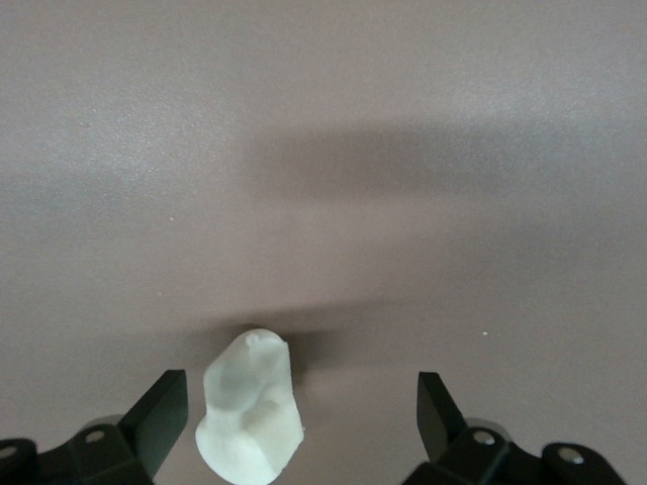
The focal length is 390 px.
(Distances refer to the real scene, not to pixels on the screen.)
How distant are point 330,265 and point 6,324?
0.511 feet

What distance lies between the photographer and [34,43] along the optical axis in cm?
15.9

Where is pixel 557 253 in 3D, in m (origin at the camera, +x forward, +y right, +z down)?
(0.196, 0.116, 0.003)

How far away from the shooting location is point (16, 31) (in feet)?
0.516

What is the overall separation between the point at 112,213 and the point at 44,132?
0.043 metres

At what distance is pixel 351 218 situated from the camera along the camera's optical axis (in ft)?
0.605

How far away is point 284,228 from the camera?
0.183 meters

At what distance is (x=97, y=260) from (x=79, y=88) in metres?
0.075

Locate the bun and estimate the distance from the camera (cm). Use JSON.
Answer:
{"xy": [251, 416], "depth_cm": 16.0}

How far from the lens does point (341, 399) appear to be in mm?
206

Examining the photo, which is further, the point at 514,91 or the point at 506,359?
the point at 506,359

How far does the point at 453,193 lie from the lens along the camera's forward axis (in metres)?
0.185

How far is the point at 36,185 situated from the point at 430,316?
0.193 meters

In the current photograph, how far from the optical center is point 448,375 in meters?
0.207

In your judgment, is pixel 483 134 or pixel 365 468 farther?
pixel 365 468

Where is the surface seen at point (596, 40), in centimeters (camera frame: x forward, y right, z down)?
(17.4, 12.1, -9.2)

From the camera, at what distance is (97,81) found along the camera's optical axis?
0.536 ft

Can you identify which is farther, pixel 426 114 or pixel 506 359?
pixel 506 359
